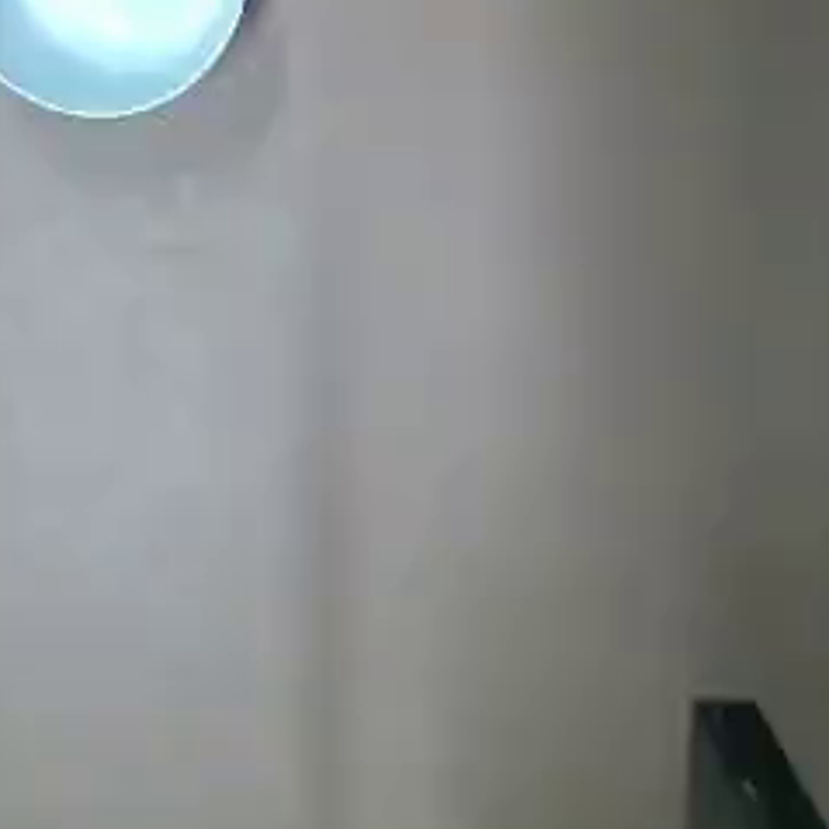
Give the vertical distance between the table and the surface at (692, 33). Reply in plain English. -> It's 0.0 cm up.
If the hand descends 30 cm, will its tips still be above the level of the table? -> yes
